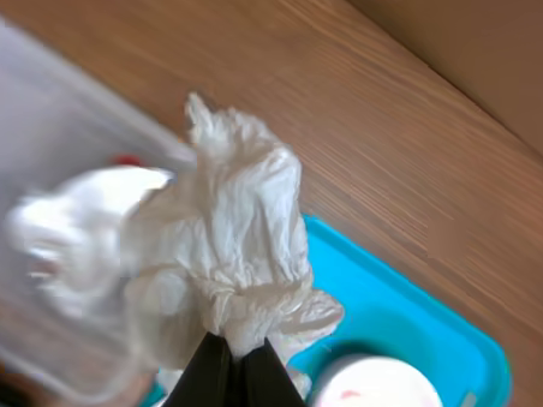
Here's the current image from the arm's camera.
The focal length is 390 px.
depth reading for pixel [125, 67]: 36 cm
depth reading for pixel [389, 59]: 42 cm
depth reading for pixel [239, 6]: 39 cm
